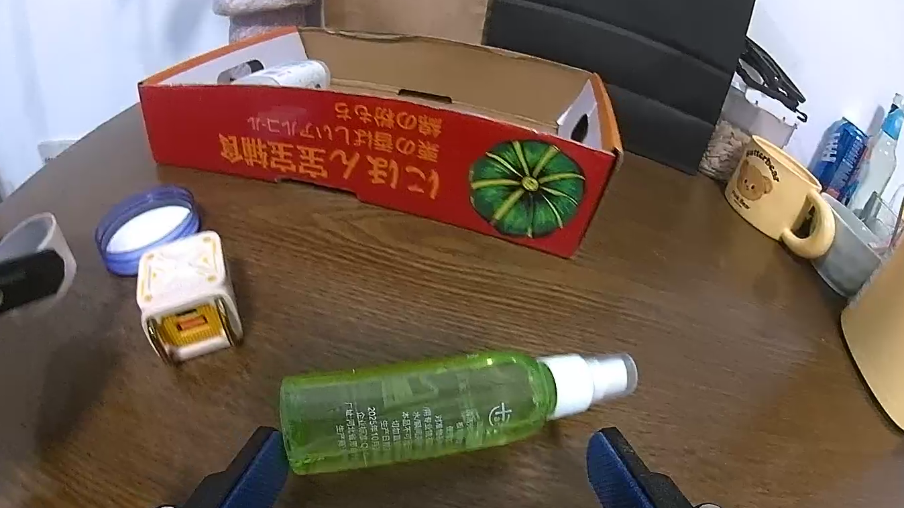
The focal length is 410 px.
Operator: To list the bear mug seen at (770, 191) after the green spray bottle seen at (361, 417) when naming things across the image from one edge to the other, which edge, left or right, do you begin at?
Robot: left
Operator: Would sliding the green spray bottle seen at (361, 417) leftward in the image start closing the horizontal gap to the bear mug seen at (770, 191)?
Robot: no
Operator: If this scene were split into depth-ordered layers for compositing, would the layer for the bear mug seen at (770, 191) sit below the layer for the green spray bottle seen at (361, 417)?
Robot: yes
